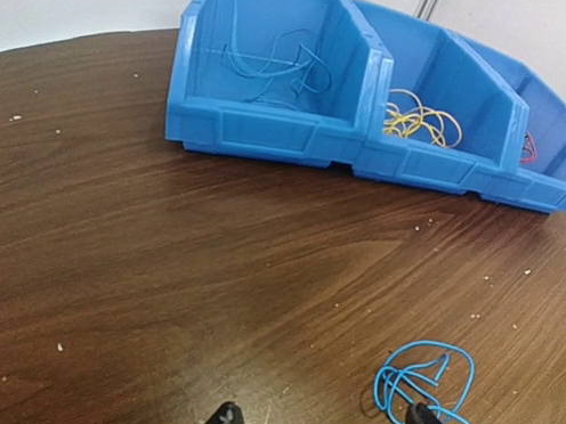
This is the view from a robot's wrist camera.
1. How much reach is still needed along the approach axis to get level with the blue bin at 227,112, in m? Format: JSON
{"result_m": 0.209}
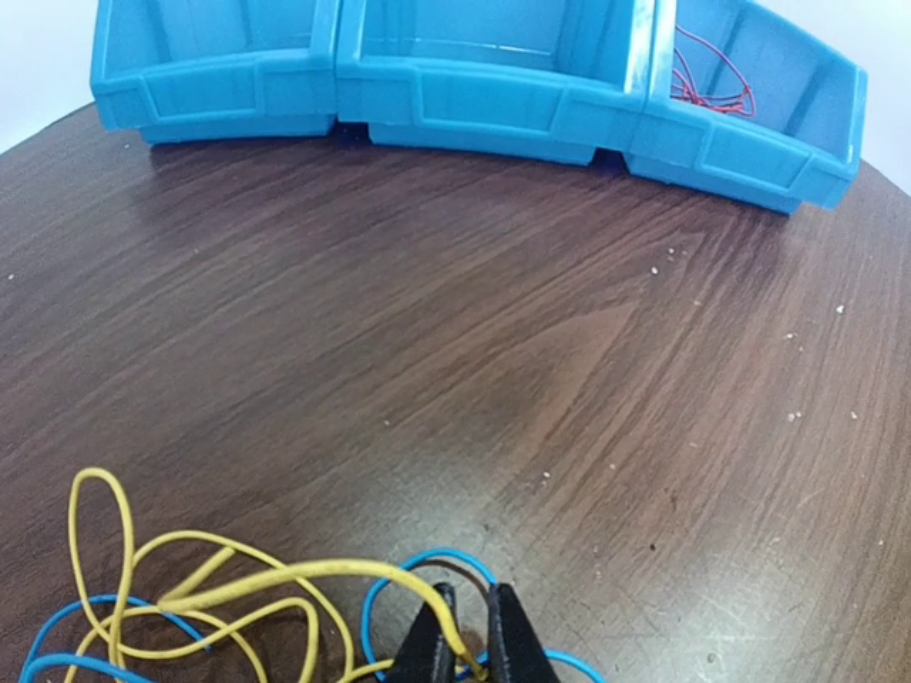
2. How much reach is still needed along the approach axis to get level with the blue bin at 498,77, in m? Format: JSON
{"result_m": 0.175}
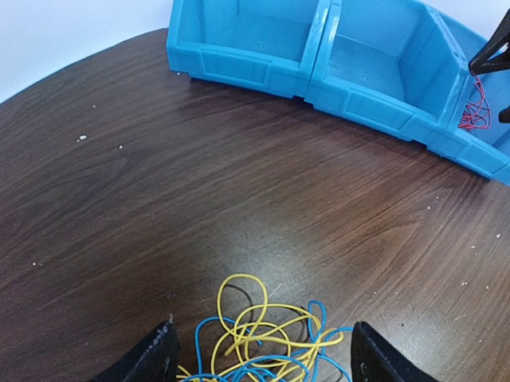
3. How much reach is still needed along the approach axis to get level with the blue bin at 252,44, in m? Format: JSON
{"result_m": 0.326}
